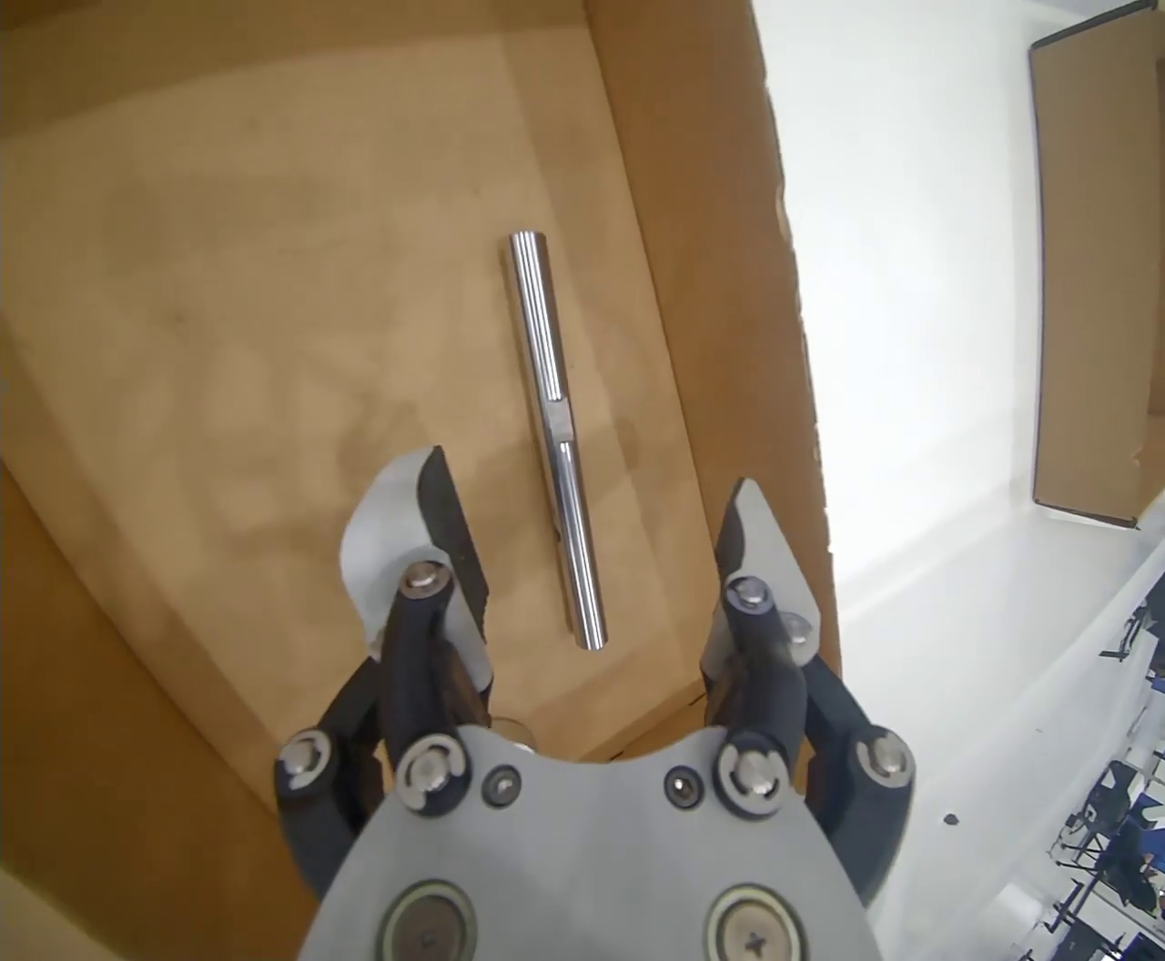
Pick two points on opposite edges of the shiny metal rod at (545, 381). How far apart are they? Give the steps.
Real size ≈ 15.6 cm
Edge pixels: (522, 231), (587, 649)
Apparent size = √((587 − 522)² + (649 − 231)²) = 423 px
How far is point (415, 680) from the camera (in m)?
0.074
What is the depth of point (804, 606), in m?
0.089
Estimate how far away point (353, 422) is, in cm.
13.9
